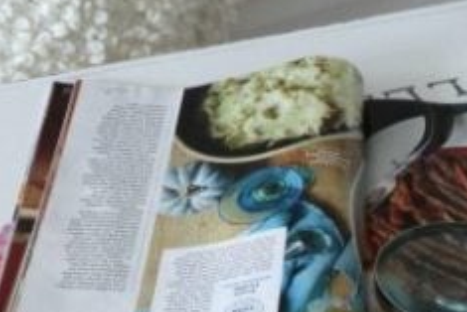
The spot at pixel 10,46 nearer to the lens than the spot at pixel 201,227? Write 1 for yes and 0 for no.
0
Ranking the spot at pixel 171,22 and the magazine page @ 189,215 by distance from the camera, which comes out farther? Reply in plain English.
The spot at pixel 171,22, it's more distant.
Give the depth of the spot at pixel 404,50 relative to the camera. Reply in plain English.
I'd estimate 6 ft.
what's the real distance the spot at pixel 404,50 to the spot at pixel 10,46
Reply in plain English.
~1 ft
